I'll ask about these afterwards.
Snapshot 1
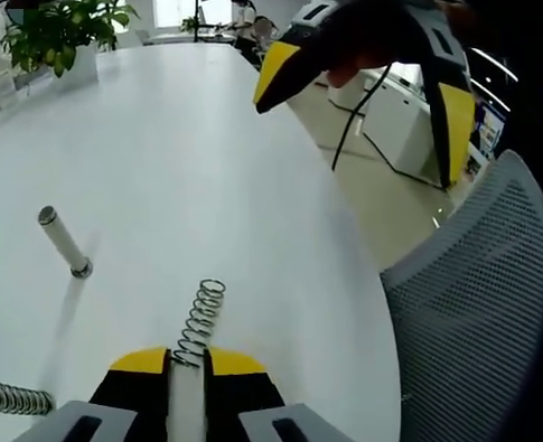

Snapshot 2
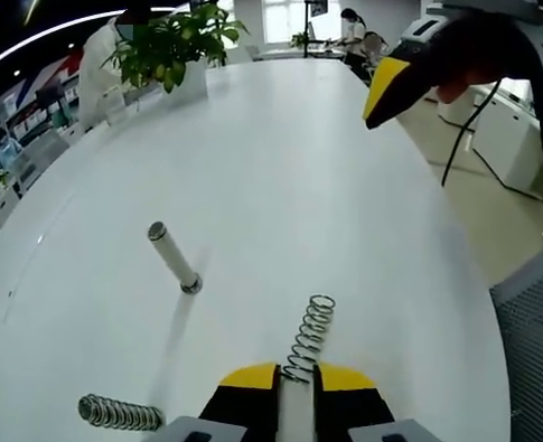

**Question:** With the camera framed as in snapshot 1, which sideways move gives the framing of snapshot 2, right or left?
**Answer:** left

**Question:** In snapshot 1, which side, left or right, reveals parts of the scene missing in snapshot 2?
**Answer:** right

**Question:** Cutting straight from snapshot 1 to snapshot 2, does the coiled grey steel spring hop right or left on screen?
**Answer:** right

